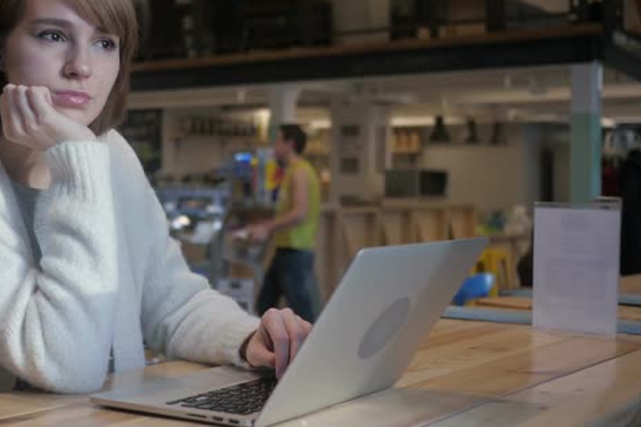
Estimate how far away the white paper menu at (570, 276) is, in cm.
205.1
